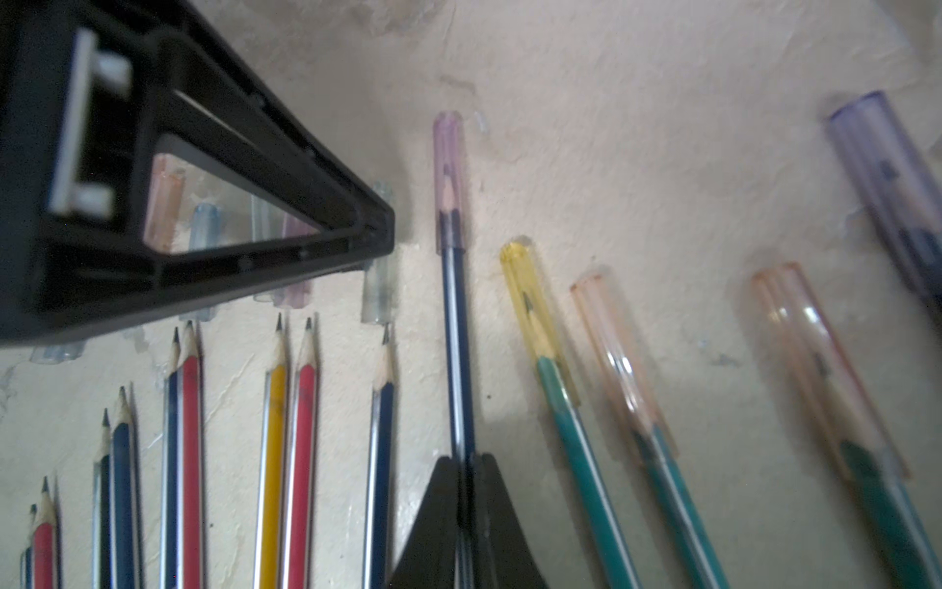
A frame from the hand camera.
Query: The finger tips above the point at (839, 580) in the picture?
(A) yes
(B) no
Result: A
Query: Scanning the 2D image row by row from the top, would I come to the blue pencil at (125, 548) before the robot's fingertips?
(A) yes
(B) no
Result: B
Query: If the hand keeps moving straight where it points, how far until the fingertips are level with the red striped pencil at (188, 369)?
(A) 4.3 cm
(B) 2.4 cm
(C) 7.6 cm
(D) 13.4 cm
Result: A
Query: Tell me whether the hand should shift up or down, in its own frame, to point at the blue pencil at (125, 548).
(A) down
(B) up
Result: A
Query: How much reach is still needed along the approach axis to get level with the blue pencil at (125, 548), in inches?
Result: 0.4 in
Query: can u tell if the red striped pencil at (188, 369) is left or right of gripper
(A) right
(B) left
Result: B
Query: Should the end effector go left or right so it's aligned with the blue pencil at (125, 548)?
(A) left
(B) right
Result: A
